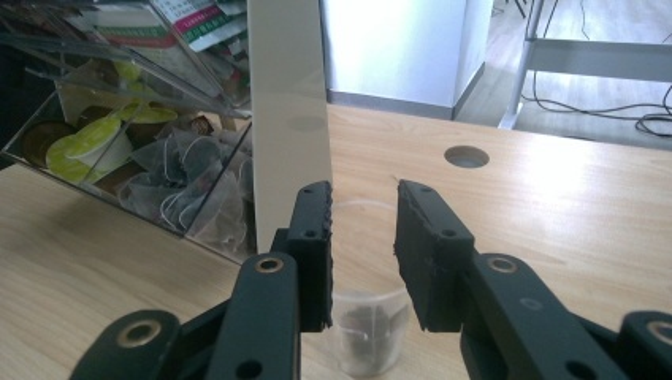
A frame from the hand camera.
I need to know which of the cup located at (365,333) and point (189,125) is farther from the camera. point (189,125)
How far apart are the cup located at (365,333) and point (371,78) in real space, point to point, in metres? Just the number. 1.844
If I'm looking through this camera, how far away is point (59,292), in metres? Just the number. 0.284
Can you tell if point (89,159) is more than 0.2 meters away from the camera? yes
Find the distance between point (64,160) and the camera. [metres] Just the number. 0.300
